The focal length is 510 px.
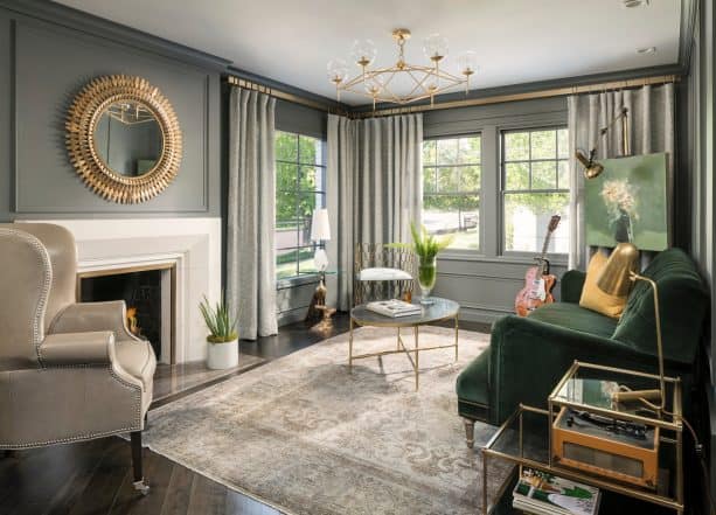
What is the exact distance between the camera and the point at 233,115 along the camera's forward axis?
4.53m

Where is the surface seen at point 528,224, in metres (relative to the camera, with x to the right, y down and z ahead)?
(1.78, -0.34, 5.33)

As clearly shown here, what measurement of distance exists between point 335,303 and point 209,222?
2.21m

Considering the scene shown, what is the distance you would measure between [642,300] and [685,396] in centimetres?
41

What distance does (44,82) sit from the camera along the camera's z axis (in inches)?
125

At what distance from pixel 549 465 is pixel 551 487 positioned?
8 centimetres

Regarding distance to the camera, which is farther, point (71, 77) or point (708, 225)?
point (71, 77)

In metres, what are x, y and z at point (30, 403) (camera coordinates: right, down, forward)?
(-1.36, 0.61, 2.12)

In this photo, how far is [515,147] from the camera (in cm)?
536

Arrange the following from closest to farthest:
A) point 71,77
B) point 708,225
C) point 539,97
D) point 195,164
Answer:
point 708,225
point 71,77
point 195,164
point 539,97

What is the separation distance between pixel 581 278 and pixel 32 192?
4.02 metres

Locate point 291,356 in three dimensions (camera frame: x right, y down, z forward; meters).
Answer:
(-0.55, 0.82, 4.19)

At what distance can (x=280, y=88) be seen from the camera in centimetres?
509

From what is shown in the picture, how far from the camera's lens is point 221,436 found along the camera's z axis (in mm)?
2717

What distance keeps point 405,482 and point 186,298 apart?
252 centimetres

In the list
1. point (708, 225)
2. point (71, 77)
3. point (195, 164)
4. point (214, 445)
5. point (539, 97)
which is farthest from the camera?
point (539, 97)

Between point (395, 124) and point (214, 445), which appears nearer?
point (214, 445)

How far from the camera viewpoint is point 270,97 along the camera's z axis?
192 inches

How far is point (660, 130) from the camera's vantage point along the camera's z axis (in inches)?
175

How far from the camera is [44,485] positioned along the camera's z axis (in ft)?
7.36

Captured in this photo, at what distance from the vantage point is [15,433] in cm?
211

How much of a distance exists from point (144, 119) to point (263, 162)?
127 centimetres

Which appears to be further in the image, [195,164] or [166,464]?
[195,164]
